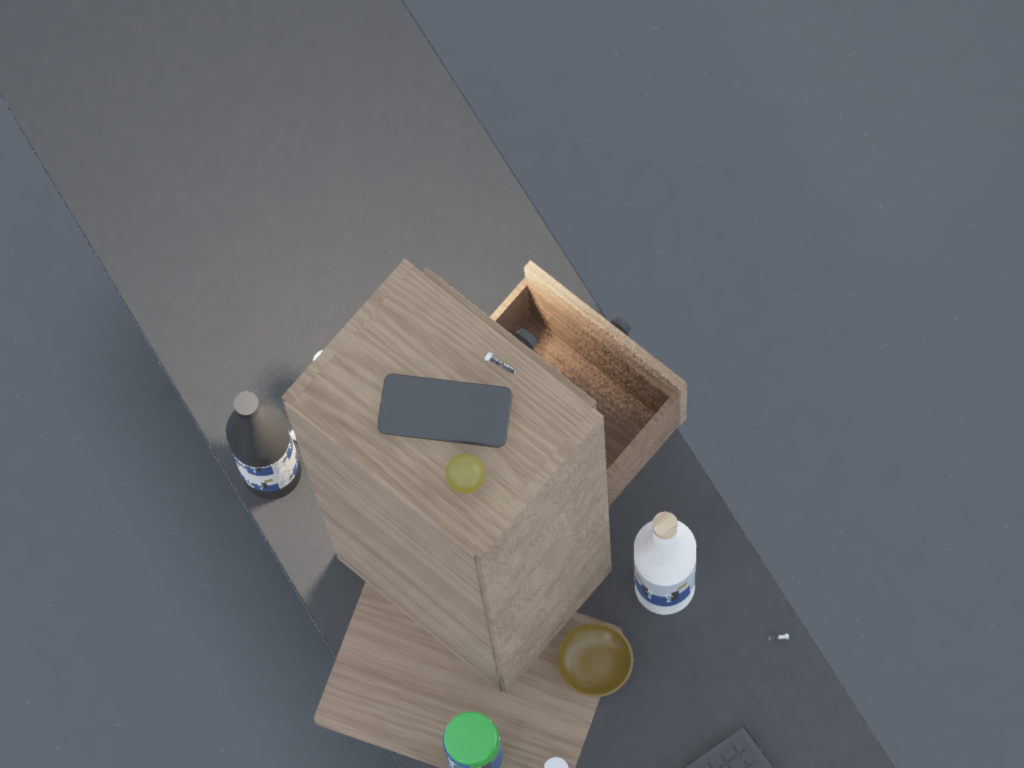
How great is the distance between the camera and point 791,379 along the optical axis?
5531 mm

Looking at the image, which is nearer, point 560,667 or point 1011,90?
point 560,667

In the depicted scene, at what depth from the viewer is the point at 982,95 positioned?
18.562 feet

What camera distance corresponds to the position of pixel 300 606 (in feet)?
17.896

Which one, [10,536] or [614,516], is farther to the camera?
[10,536]

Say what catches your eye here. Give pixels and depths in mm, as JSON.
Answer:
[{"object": "bowl", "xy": [595, 659], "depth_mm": 4478}, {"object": "phone", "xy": [444, 410], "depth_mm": 3867}]

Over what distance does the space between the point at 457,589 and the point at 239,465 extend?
0.492 metres

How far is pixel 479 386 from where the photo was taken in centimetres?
387.3

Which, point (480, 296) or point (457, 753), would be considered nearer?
point (457, 753)

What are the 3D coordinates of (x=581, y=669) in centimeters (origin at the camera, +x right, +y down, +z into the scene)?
(8.7, 35.9, 447.5)

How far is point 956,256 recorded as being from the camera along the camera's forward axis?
5580 millimetres

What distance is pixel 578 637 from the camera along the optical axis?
448.1 centimetres

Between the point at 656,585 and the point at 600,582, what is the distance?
0.538 feet

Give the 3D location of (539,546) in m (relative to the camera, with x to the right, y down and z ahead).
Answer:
(0.031, 0.184, 4.044)

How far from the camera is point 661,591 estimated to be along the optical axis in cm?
438.2

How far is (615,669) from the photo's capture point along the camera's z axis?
447.3 cm

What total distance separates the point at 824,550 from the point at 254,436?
1367 mm

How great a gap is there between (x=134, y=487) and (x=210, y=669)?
0.315m
